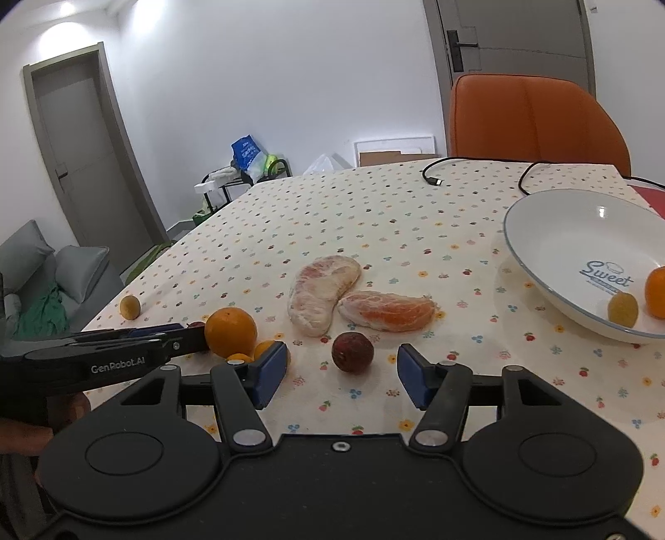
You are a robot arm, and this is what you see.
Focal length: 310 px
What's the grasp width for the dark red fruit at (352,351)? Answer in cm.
about 2.6 centimetres
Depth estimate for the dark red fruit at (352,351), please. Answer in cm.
about 18.3 centimetres
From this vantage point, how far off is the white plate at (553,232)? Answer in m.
about 0.244 metres
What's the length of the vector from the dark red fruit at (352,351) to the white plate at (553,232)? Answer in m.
about 0.222 metres
